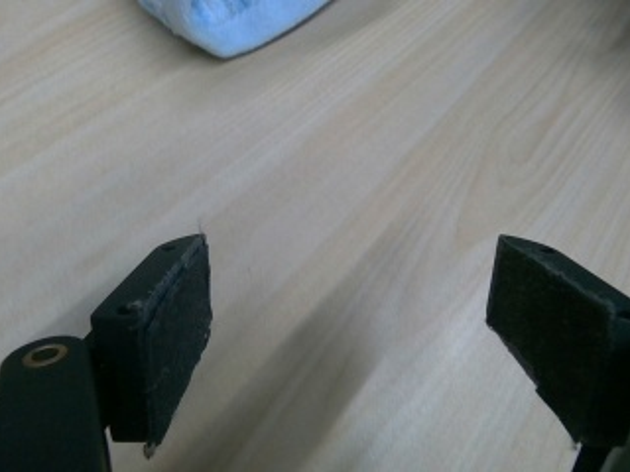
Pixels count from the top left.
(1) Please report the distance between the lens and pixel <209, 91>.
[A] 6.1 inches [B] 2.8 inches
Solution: A
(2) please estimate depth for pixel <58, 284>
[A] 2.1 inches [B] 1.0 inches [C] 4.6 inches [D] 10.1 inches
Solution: C
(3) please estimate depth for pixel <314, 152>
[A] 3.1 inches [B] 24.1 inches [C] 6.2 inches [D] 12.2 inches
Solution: C
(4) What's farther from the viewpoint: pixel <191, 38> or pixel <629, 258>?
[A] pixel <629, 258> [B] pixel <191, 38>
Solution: A
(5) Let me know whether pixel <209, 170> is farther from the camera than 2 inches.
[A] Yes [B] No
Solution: A
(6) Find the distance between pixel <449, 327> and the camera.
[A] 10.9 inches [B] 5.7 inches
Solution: B
